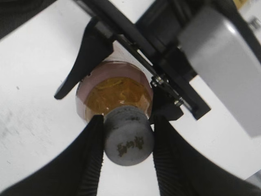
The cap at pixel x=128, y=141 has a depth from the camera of 10.5 cm.
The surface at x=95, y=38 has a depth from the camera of 13.8 cm.
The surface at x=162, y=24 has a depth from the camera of 12.7 cm.
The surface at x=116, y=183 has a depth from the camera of 39.3 cm.
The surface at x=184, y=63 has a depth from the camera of 13.7 cm.
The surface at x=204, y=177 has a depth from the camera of 6.4 cm.
